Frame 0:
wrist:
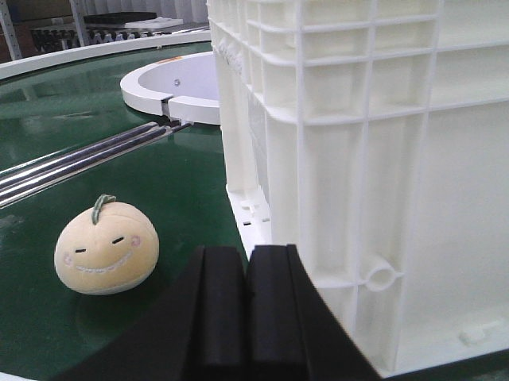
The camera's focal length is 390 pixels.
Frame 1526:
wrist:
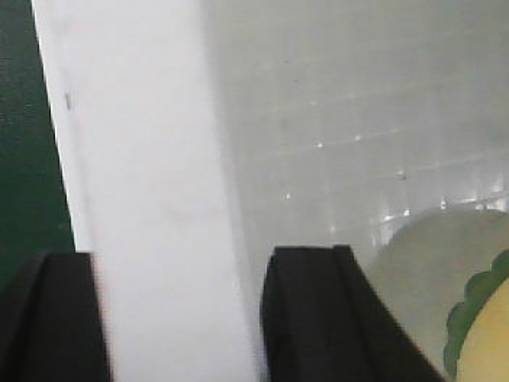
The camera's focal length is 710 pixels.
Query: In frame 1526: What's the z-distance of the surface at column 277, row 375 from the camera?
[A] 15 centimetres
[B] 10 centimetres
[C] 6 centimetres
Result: B
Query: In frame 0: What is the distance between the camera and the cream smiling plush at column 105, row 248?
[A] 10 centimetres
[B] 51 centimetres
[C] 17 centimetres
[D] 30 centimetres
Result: D
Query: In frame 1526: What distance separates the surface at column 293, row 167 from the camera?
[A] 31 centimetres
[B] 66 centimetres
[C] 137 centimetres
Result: A
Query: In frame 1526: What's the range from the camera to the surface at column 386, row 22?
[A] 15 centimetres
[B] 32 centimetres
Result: B
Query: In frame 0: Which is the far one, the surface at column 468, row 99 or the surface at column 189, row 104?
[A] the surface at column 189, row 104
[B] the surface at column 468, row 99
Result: A
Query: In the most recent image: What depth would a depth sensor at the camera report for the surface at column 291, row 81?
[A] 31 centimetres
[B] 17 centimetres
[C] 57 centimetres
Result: A
